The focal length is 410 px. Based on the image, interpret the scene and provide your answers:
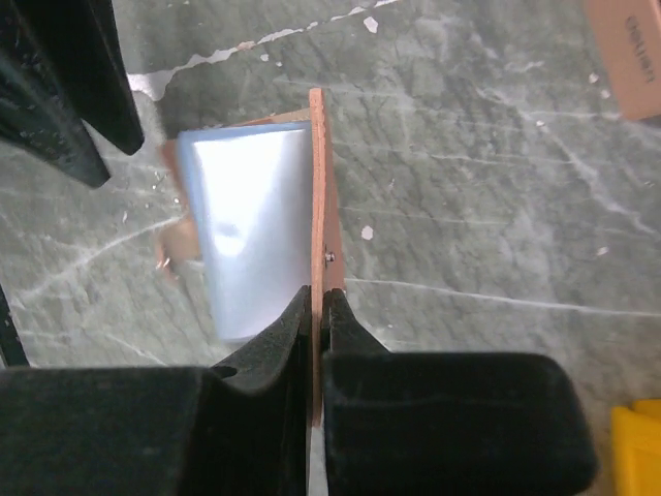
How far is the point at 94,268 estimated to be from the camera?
0.788 feet

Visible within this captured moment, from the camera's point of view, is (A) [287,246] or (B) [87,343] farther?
(B) [87,343]

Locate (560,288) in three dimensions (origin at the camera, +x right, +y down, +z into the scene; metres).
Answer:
(0.125, 0.025, 0.228)

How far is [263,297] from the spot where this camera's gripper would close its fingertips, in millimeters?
46

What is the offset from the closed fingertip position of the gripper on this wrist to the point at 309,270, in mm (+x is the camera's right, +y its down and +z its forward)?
(-10, -6, 30)

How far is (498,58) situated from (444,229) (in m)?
0.096

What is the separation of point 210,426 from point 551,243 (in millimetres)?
231

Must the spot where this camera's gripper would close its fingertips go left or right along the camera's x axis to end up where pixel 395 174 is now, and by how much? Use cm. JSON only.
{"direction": "right", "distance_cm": 3.4}

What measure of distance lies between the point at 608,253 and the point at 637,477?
115 mm

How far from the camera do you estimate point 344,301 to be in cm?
12.8

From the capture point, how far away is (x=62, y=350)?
0.247 metres

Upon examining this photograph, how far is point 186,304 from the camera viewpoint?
0.240 m

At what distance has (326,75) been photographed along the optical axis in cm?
22.1

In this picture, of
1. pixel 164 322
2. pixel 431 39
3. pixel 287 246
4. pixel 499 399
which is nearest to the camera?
pixel 499 399

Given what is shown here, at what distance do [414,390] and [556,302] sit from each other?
230 mm

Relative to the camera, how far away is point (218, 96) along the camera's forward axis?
0.225 metres

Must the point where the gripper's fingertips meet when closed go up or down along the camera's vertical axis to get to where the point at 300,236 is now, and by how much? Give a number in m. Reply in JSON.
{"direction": "up", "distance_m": 0.021}

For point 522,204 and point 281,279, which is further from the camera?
point 522,204

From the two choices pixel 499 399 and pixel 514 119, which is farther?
pixel 514 119

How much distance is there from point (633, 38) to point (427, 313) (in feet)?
0.550

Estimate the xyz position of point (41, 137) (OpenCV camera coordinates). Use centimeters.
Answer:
(-10.9, -3.9, 14.7)

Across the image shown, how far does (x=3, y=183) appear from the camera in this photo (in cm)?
23.7

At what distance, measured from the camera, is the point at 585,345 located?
231 mm

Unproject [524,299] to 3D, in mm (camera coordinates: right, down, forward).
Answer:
(106, 31, 230)

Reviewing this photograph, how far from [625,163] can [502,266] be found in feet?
0.280

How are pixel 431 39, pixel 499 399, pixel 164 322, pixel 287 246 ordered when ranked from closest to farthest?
pixel 499 399 < pixel 287 246 < pixel 431 39 < pixel 164 322

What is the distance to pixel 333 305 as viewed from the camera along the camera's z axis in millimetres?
122
